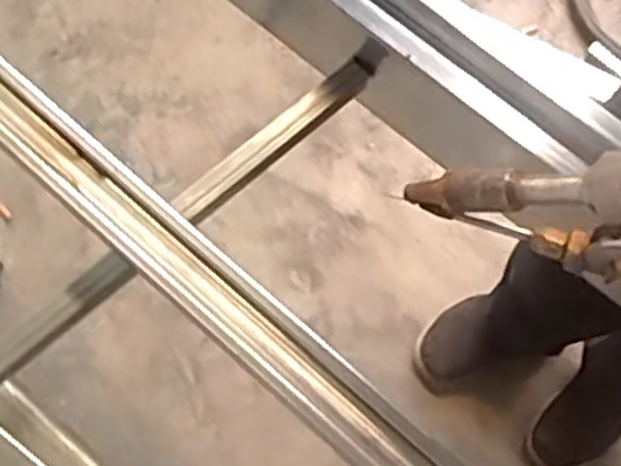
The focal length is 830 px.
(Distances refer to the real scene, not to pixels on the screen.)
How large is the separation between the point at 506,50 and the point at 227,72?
493mm

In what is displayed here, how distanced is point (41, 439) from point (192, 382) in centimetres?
74.3

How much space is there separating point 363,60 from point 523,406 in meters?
0.82

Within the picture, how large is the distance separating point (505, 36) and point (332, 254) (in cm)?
50.5

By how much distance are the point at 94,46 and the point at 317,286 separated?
58.0 cm

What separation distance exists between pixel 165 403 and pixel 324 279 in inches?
12.50

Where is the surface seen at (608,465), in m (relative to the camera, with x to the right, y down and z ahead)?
(0.449, 0.349, 1.257)

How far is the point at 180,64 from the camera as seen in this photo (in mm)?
1446

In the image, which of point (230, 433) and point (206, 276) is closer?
point (206, 276)

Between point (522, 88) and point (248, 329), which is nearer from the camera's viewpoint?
point (248, 329)

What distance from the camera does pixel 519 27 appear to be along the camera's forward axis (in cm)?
149.1

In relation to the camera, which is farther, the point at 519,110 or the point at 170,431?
the point at 170,431

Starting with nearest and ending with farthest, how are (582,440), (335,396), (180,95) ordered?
1. (335,396)
2. (582,440)
3. (180,95)

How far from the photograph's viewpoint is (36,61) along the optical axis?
145.0 cm

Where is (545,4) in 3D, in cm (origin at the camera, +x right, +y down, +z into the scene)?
(42.5, -41.3, 150.9)

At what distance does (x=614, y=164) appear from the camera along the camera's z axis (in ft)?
0.99

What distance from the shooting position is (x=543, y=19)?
1498 mm

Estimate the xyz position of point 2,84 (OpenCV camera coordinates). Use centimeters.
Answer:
(-19.4, -9.3, 52.5)

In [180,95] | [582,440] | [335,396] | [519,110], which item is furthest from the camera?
[180,95]

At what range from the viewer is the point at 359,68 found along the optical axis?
1.962ft

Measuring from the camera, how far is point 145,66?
144.0 centimetres

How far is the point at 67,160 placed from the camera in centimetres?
50.6

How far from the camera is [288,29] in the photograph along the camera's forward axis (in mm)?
628
